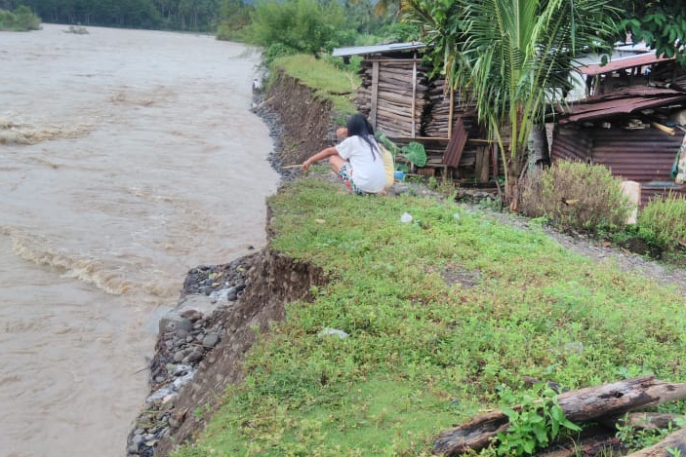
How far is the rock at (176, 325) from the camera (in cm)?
703.5
